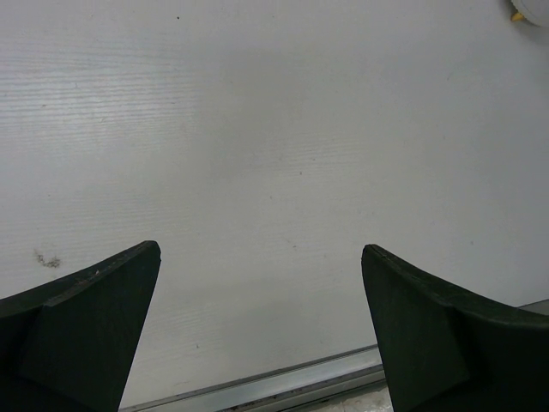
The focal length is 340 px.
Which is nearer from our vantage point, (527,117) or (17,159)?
(17,159)

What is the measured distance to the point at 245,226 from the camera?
0.32 metres

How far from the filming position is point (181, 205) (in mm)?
304

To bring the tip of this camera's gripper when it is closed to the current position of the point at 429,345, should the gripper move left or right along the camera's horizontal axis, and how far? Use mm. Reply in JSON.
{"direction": "right", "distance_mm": 46}

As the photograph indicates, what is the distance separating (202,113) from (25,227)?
176mm

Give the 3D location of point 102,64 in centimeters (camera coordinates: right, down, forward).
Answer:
(-14.4, -12.5, 28.3)

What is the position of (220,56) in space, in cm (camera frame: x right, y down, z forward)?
(-4.8, -14.4, 31.1)

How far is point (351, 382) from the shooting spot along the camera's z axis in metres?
0.37

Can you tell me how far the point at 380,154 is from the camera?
359 mm

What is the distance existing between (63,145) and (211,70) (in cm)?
14.3

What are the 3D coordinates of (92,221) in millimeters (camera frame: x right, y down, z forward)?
(-152, 9, 283)

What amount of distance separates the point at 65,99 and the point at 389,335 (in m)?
0.30

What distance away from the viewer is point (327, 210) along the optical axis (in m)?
0.34

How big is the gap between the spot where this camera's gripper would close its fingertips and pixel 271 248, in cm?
18.0

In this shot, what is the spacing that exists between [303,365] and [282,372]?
0.074 ft

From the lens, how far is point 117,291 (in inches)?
4.30

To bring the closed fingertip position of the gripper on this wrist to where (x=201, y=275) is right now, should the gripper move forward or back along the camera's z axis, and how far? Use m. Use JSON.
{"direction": "forward", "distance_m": 0.160}

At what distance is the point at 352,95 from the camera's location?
34.9 cm

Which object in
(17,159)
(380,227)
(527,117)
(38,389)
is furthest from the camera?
(527,117)

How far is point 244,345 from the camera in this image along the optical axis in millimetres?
323

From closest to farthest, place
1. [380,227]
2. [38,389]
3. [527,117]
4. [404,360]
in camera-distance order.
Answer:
[38,389] → [404,360] → [380,227] → [527,117]

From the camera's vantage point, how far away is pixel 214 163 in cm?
31.1

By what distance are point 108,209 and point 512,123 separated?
46.9 centimetres

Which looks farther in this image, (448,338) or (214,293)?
(214,293)

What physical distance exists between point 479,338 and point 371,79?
340 mm

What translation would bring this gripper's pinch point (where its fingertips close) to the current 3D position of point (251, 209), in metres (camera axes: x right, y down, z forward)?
(-0.013, -0.019, 0.172)

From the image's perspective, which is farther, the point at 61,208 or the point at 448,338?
the point at 61,208
